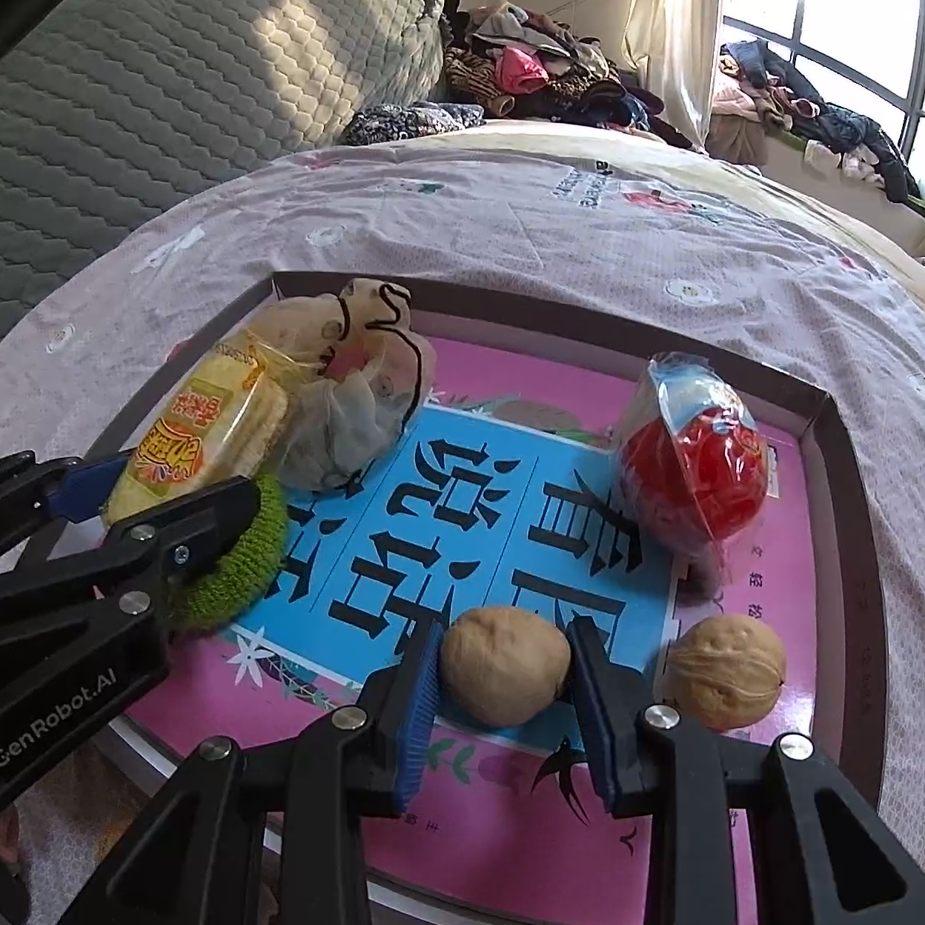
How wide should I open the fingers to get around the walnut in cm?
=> 3.1 cm
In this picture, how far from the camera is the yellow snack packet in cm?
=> 11.6 cm
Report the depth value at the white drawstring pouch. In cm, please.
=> 15.1 cm
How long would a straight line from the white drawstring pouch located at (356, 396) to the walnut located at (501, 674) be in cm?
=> 10.7 cm
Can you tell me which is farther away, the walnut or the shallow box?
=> the shallow box
